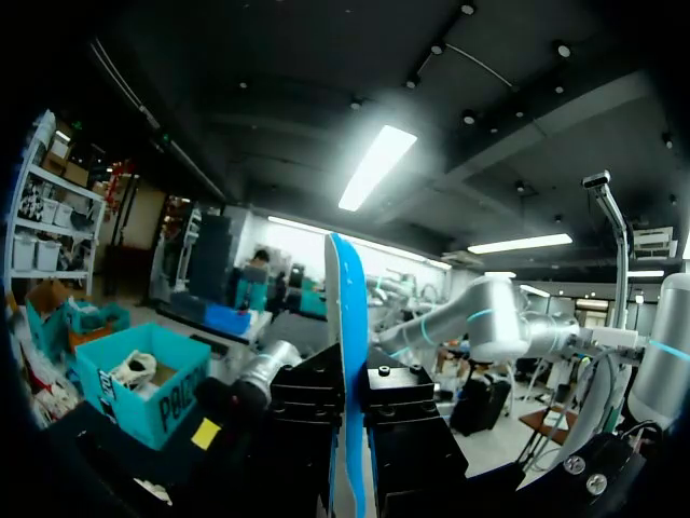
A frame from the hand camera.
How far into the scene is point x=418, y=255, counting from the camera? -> Approx. 4.755 m.
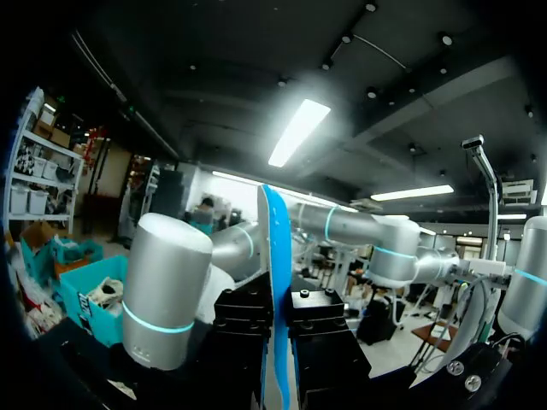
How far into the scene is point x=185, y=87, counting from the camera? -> Approx. 2.197 m.
